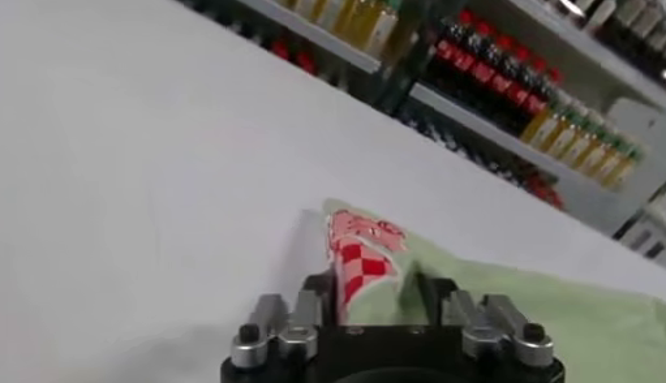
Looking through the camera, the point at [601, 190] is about 58in away.
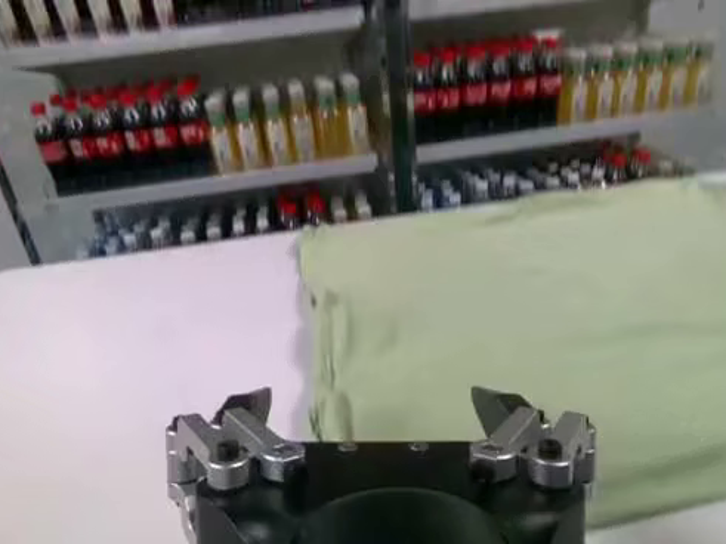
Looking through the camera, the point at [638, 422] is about 12in away.
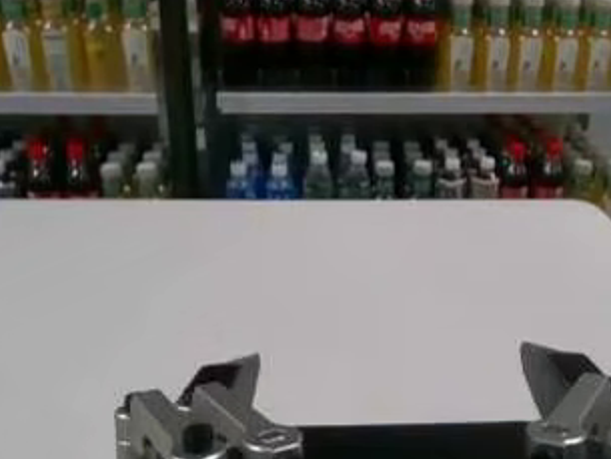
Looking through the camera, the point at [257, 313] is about 18in away.
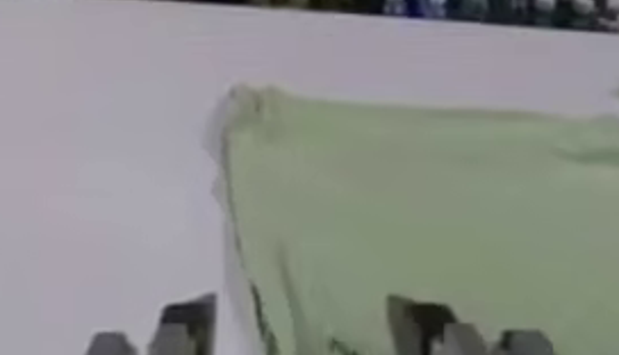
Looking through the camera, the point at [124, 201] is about 16in away.
